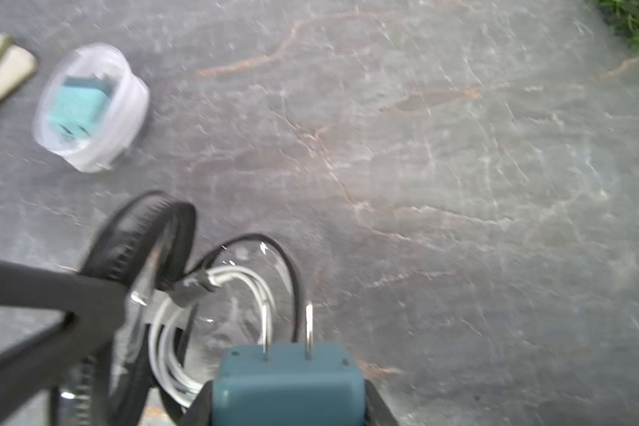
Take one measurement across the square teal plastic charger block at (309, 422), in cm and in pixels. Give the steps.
True span: about 3.8 cm
Edge pixels: (212, 422), (364, 422)
Apparent span = 364 - 212 = 152 px
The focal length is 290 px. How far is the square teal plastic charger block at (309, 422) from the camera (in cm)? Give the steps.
Depth = focal length * true span / apparent span = 290 * 3.8 / 152 = 7.2 cm
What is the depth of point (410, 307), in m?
0.184
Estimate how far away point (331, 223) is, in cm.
21.0
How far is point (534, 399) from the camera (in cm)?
15.9
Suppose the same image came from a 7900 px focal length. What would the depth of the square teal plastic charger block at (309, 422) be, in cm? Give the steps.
Depth = focal length * true span / apparent span = 7900 * 3.8 / 152 = 197.5 cm
